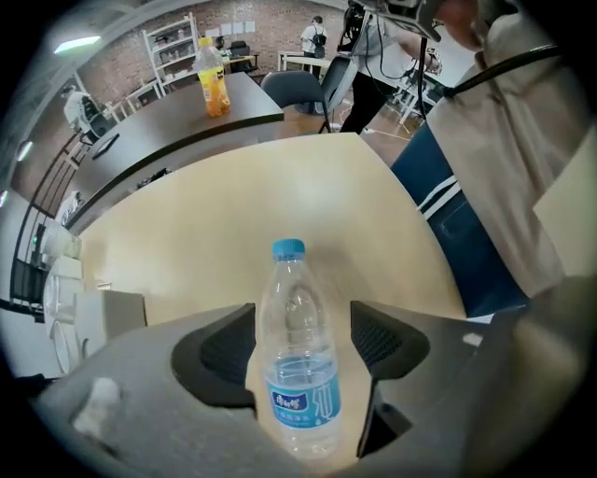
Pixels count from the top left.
From where the camera is, is pixel (328,218) the more distant one compared to pixel (226,116)? Write 1 for yes and 0 for no. Answer: 0
is pixel (302,130) nearer to camera compared to pixel (386,175)
Write 1 for yes and 0 for no. Answer: 0
For this image, determine the depth of pixel (382,150). In m, please. Roughly is fine. Answer: Roughly 1.34m.
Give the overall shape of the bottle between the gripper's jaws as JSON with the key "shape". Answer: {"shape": "cylindrical, tapering to a narrow neck"}
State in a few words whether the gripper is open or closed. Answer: Open, jaws apart.
Now determine: the tan table at (308,196) or pixel (341,303), which is farther from the camera? Answer: The farther one is the tan table at (308,196).
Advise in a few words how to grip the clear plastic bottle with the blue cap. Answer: Gently, around its sides, keeping it upright.
